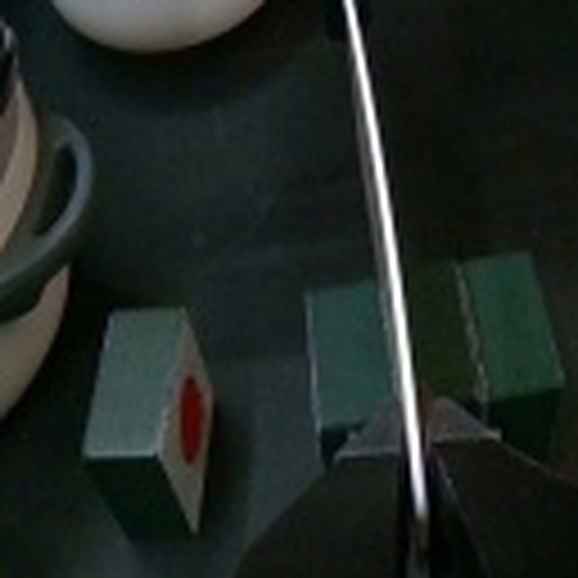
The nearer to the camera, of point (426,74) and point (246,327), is point (246,327).
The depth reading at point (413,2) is 13.2 inches.
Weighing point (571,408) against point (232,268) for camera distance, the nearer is point (571,408).
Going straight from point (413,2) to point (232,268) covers 5.6 inches.
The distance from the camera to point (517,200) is 10.3 inches.
